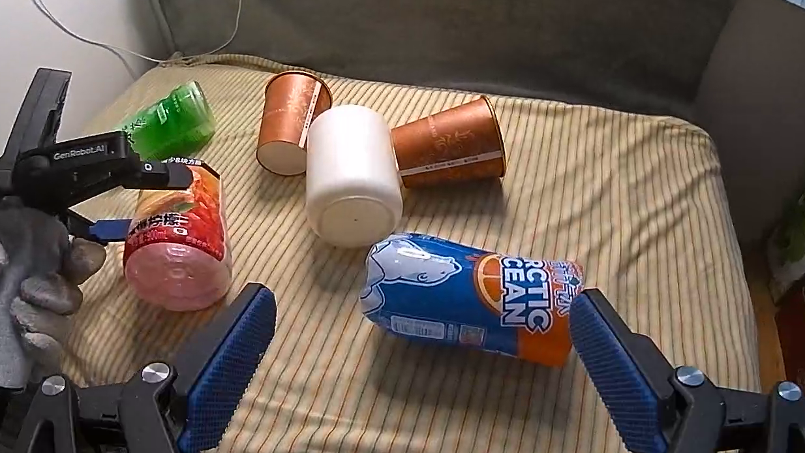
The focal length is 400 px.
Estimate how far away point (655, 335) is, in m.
0.23
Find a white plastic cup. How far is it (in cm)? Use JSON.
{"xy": [353, 194], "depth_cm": 26.6}
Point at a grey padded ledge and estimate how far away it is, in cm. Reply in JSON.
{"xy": [476, 0], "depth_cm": 42.8}
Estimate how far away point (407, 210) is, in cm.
33.4
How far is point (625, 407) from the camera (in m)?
0.07
